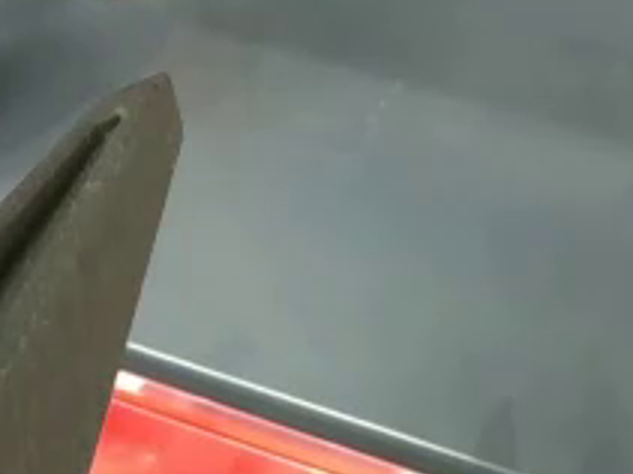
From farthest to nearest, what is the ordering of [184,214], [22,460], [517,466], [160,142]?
[184,214], [517,466], [160,142], [22,460]

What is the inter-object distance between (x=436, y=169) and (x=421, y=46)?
0.207ft

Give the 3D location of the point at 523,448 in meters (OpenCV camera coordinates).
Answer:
(0.057, 0.057, 0.269)

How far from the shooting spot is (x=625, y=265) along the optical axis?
0.305 m

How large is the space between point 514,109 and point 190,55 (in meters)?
0.123

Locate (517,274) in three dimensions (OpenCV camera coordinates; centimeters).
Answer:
(6.3, 1.2, 30.6)

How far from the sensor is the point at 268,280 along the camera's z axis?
0.313 m

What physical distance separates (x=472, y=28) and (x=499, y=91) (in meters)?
0.037

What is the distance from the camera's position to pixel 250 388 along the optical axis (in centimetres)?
28.9

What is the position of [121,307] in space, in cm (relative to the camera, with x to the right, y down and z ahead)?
(-2.0, 0.7, 11.1)

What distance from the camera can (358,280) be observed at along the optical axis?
0.310 meters

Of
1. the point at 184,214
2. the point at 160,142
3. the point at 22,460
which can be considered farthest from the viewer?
the point at 184,214

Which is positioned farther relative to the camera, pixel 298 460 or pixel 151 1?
pixel 151 1

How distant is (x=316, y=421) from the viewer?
28.2 centimetres

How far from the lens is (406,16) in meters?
0.385

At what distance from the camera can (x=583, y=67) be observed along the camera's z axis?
36.1cm

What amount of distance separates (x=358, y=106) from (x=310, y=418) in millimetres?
122

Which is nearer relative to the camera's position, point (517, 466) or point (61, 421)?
point (61, 421)

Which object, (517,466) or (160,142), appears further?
(517,466)

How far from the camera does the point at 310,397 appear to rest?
0.285 meters

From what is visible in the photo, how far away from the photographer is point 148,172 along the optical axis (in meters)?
0.116

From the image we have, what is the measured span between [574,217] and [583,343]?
0.159 ft

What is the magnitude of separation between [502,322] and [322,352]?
0.177ft
